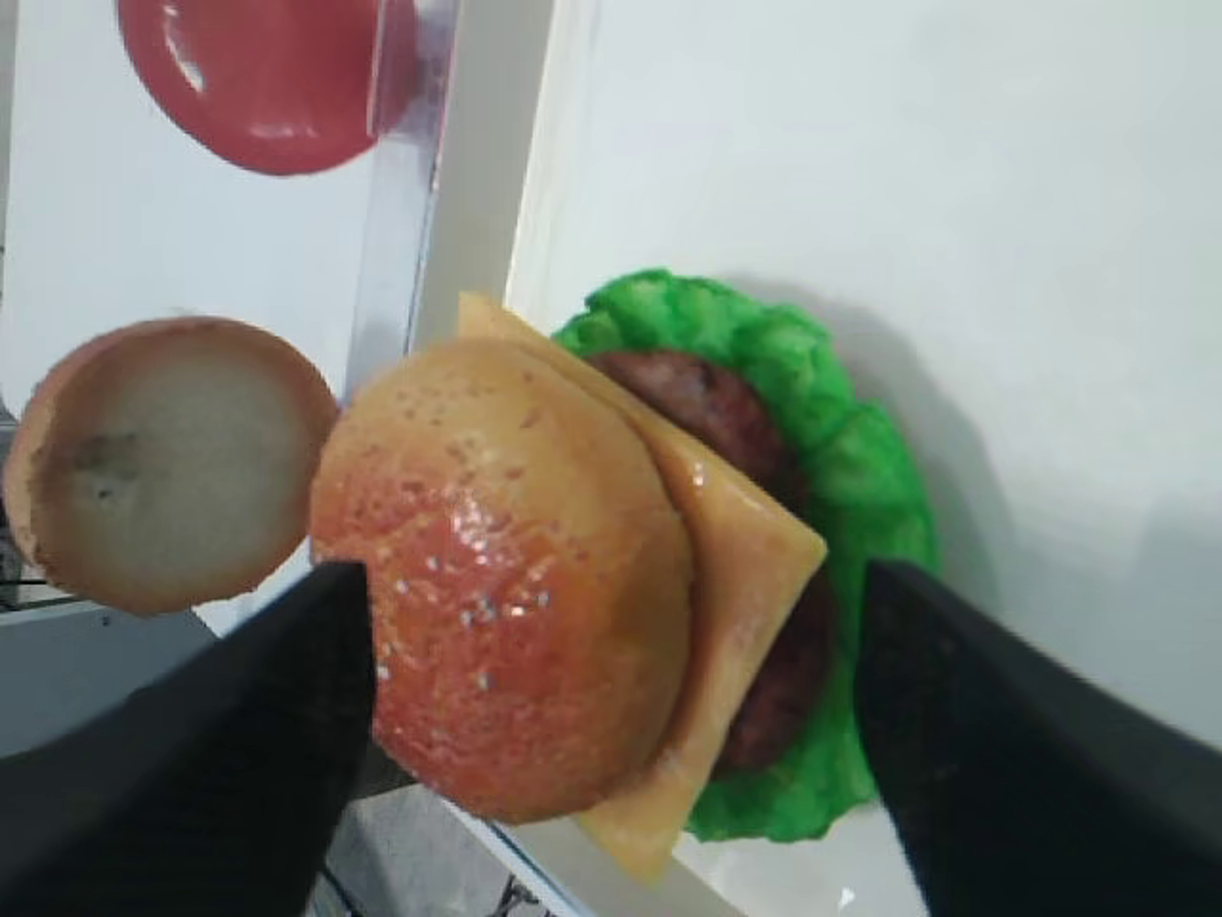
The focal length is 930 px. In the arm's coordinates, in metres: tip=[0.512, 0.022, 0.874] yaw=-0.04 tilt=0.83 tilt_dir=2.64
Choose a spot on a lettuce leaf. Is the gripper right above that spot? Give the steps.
Lettuce leaf: at (867, 505)
Where the gripper would land: (770, 581)
Offset right in the image ≈ 0.000 m
Offset up in the image ≈ 0.010 m
Image right, in the arm's axes = (cos(yaw), sin(yaw)) = (cos(-0.04), sin(-0.04)) = (0.999, -0.040)
Image up, in the arm's axes = (-sin(yaw), cos(yaw)) = (0.040, 0.999)
Move = offset right * image right + offset up * image up = 0.000 * (0.999, -0.040) + 0.010 * (0.040, 0.999) = (0.000, 0.010) m
Goal = tip + move = (0.512, 0.022) + (0.000, 0.010) = (0.512, 0.032) m
Length of the move = sqrt(0.000^2 + 0.010^2) = 0.010 m
Lined up (within 0.02 m)? 0.010 < 0.02, so yes
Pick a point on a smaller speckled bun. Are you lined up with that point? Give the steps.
Smaller speckled bun: at (506, 514)
Where the gripper would land: (770, 581)
Offset right in the image ≈ -0.032 m
Offset up in the image ≈ 0.010 m
Image right, in the arm's axes = (cos(yaw), sin(yaw)) = (cos(-0.04), sin(-0.04)) = (0.999, -0.040)
Image up, in the arm's axes = (-sin(yaw), cos(yaw)) = (0.040, 0.999)
Move = offset right * image right + offset up * image up = -0.032 * (0.999, -0.040) + 0.010 * (0.040, 0.999) = (-0.032, 0.011) m
Goal = tip + move = (0.512, 0.022) + (-0.032, 0.011) = (0.480, 0.033) m
Length of the move = sqrt((-0.032)^2 + 0.011^2) = 0.034 m
Lined up (within 0.02 m)? 0.034 >= 0.02, so no
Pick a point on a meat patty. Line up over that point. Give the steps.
Meat patty: at (707, 400)
Where the gripper would land: (770, 581)
Offset right in the image ≈ -0.017 m
Offset up in the image ≈ 0.028 m
Image right, in the arm's axes = (cos(yaw), sin(yaw)) = (cos(-0.04), sin(-0.04)) = (0.999, -0.040)
Image up, in the arm's axes = (-sin(yaw), cos(yaw)) = (0.040, 0.999)
Move = offset right * image right + offset up * image up = -0.017 * (0.999, -0.040) + 0.028 * (0.040, 0.999) = (-0.016, 0.029) m
Goal = tip + move = (0.512, 0.022) + (-0.016, 0.029) = (0.496, 0.051) m
Length of the move = sqrt((-0.016)^2 + 0.029^2) = 0.033 m
Lined up before moving (within 0.02 m)? 0.033 >= 0.02, so no
